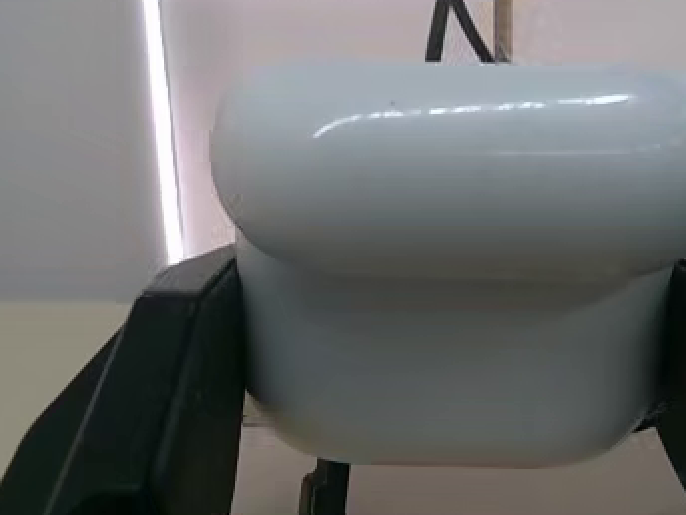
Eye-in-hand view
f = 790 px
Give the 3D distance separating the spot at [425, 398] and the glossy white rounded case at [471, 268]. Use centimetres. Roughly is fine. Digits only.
2
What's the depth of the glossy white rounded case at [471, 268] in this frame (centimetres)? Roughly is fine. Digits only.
8
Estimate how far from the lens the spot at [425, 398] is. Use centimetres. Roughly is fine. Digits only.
9
